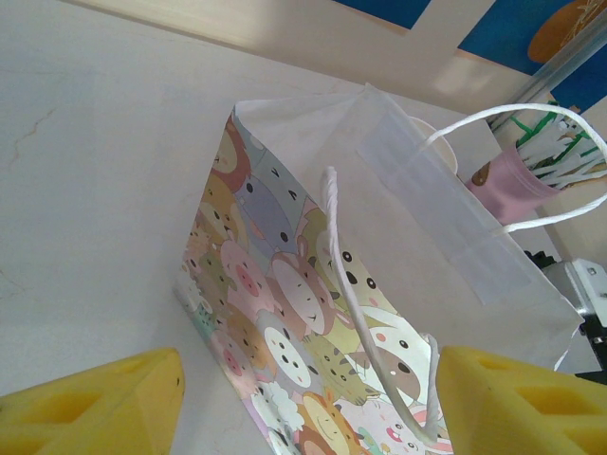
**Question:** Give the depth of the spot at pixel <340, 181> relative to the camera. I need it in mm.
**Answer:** 307 millimeters.

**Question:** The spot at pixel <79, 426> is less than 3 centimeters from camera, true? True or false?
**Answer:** False.

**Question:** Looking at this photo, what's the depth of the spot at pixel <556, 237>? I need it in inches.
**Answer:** 32.4 inches.

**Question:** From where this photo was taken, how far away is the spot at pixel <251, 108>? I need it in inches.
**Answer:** 8.0 inches.

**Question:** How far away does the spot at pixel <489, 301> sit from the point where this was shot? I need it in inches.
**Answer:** 10.3 inches.

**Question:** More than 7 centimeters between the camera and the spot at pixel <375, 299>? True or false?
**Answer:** True.

